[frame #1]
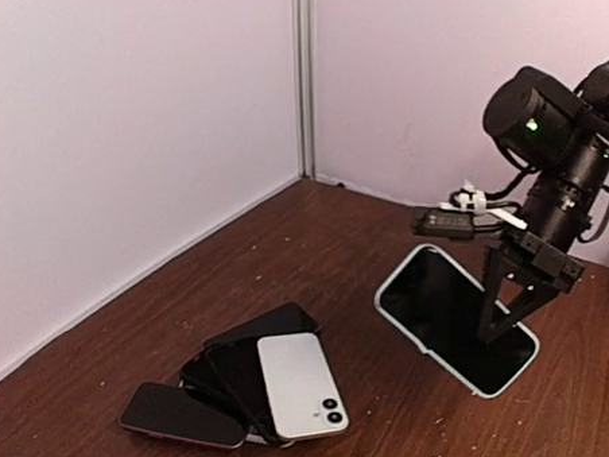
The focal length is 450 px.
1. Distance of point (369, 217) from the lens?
It's 0.827 m away.
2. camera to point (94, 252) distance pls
The camera is 0.647 m from point (94, 252).
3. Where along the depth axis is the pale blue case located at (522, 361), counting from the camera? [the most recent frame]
Somewhere near 0.364 m.
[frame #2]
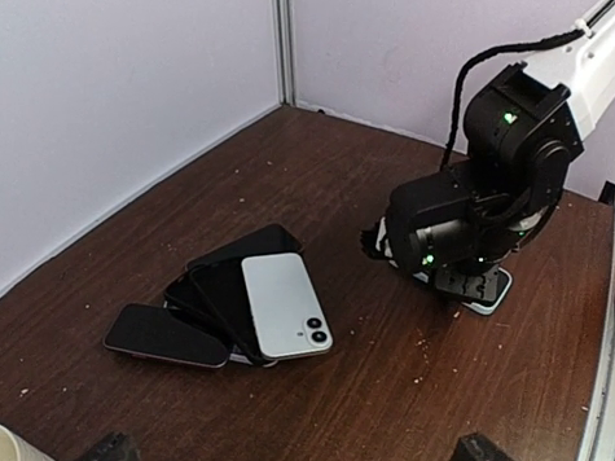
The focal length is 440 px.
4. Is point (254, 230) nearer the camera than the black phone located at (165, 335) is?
No.
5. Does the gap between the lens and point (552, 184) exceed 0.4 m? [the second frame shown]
No.
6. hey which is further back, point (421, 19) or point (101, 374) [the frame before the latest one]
point (421, 19)
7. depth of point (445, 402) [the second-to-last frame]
0.459 m or so.
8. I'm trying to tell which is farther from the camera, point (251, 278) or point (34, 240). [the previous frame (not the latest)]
The farther one is point (251, 278).
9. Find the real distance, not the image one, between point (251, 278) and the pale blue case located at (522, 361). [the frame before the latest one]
It's about 0.426 m.
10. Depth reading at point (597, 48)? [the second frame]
About 0.244 m from the camera.
